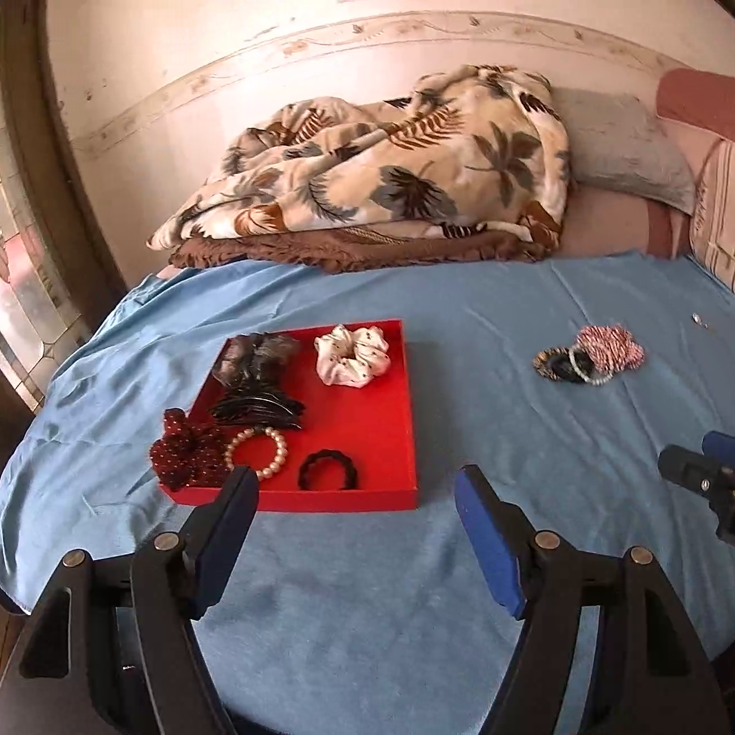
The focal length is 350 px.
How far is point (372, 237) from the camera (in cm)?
59.5
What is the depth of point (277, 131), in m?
0.69
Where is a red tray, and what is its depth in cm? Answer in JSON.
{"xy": [361, 419], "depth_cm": 35.1}
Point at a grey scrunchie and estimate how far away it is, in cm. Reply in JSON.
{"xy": [254, 357], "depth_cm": 38.1}
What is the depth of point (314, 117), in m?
0.66
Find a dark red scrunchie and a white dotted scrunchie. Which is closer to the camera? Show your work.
Dark red scrunchie: pixel (186, 453), depth ≈ 29.6 cm
White dotted scrunchie: pixel (353, 357), depth ≈ 40.4 cm
Depths: 29.6 < 40.4
Answer: dark red scrunchie
